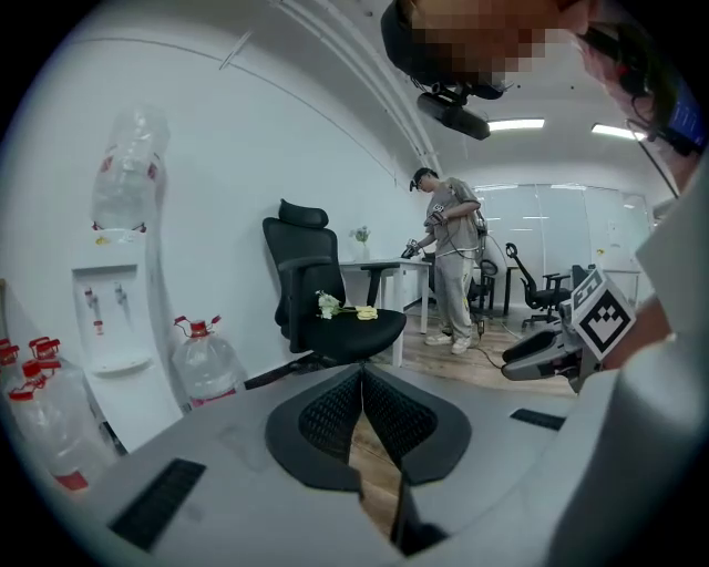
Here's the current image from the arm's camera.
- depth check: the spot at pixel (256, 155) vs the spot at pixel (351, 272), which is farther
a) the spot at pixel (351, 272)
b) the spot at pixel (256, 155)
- a
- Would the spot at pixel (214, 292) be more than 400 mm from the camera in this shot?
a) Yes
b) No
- a
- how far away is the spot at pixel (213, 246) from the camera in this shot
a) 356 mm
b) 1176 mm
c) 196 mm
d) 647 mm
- d
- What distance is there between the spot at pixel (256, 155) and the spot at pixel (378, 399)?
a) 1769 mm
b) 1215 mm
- b
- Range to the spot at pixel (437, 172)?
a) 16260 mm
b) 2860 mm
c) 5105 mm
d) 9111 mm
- b
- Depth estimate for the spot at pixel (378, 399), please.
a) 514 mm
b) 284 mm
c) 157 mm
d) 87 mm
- d
